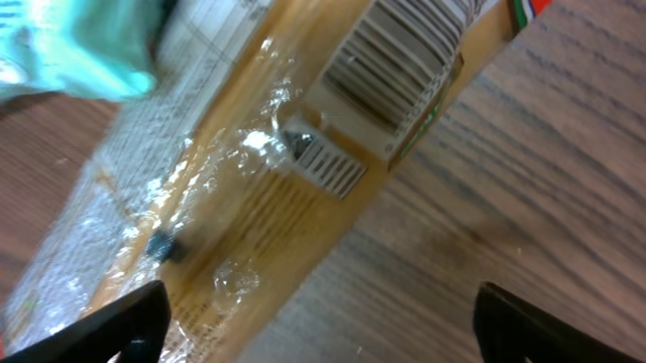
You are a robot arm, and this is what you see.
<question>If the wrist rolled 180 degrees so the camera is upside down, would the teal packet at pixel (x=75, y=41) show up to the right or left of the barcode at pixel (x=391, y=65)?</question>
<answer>Right</answer>
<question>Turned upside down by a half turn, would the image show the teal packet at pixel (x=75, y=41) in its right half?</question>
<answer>Yes</answer>
